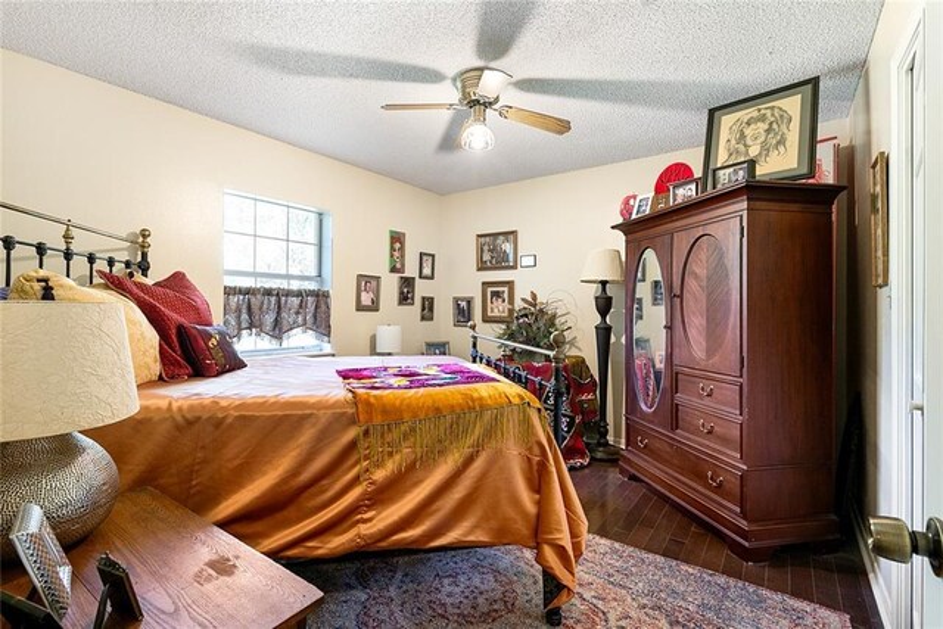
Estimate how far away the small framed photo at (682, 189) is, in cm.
282.2
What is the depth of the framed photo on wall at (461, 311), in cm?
477.0
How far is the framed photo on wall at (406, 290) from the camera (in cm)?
449.2
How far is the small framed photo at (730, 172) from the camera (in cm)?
239.8
